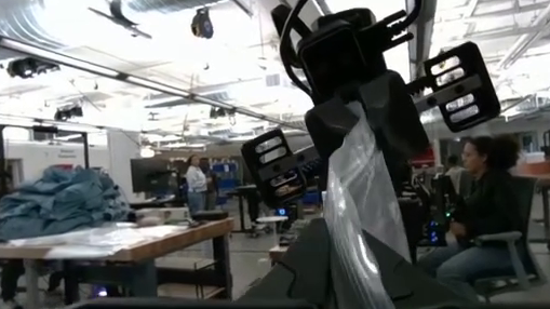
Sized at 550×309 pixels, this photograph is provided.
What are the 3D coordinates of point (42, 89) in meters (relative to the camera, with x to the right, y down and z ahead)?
(-3.139, -0.878, 4.988)

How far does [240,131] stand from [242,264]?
2213mm

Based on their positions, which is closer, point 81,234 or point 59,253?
point 59,253

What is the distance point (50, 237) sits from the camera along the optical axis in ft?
5.514

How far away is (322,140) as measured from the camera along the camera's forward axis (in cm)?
24.0

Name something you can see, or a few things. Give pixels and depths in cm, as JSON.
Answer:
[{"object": "plastic bag", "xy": [363, 298], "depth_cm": 6.8}]

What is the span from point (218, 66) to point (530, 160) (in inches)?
161.13

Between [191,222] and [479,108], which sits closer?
[479,108]

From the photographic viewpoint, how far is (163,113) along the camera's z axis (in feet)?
18.146

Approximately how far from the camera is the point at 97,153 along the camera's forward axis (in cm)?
499.0

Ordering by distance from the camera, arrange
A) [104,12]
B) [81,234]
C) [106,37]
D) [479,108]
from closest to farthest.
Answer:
[479,108] → [81,234] → [104,12] → [106,37]

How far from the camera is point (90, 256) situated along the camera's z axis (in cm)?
132.4

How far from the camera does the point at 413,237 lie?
547 mm

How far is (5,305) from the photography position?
11.411ft

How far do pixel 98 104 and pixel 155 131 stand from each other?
836mm

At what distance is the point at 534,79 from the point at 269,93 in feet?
12.544

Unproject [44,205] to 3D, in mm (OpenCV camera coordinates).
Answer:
(-1151, 260, 1814)

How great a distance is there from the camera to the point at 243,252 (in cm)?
497.9
